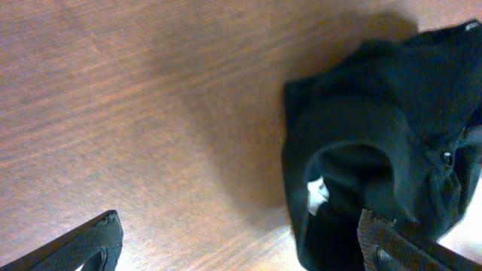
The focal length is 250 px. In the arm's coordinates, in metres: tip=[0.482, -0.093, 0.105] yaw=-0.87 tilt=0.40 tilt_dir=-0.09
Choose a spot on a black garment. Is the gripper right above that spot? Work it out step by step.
Black garment: pixel (384, 115)
Spot straight below the gripper: (201, 152)
Gap right in the picture ≈ 0.108 m
Gap up in the picture ≈ 0.036 m
Picture right, in the arm's axes = (cos(yaw), sin(yaw)) = (cos(-0.87), sin(-0.87)) = (0.645, -0.764)
Picture up, in the arm's axes = (-sin(yaw), cos(yaw)) = (0.764, 0.645)
Move = gap right * picture right + gap up * picture up = 0.108 * (0.645, -0.764) + 0.036 * (0.764, 0.645) = (0.097, -0.059) m
Goal = tip + move = (0.482, -0.093) + (0.097, -0.059) = (0.579, -0.152) m
Distance to move = sqrt(0.097^2 + (-0.059)^2) = 0.114 m
Lined up (within 0.02 m)? 0.114 >= 0.02, so no
